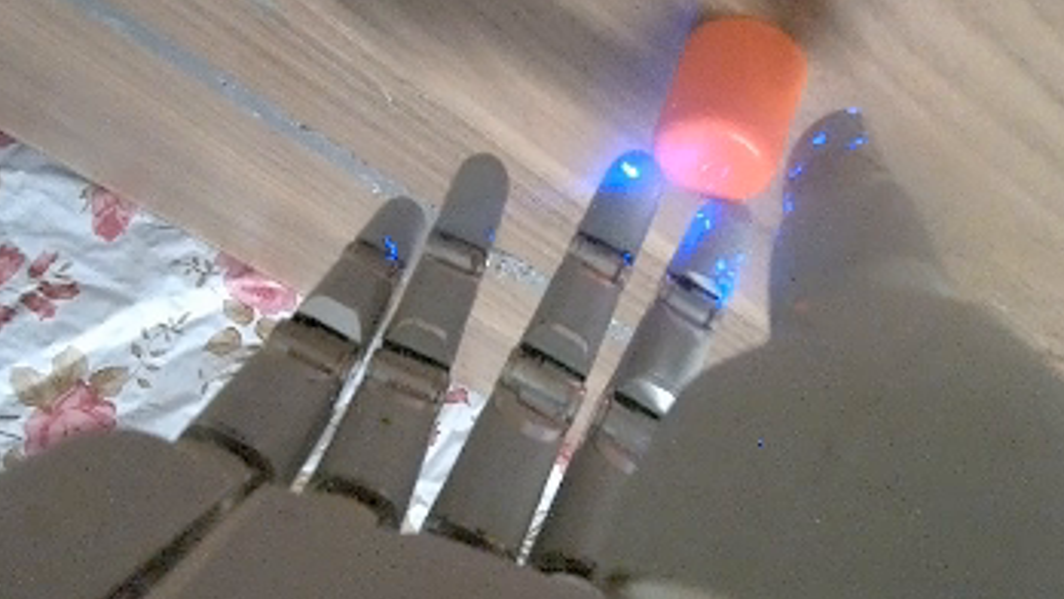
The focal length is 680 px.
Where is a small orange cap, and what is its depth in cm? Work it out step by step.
Pixel: (729, 99)
Endpoints: (671, 88), (787, 127)
Span in the image = sqrt((787 - 671)^2 + (127 - 88)^2) = 122 px
Physical span ≈ 2.3 cm
Distance = focal length * physical span / span in the image = 680 * 2.3 / 122 = 12.8 cm
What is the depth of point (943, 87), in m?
0.137
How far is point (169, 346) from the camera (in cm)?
47.9
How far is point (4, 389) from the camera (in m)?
0.440
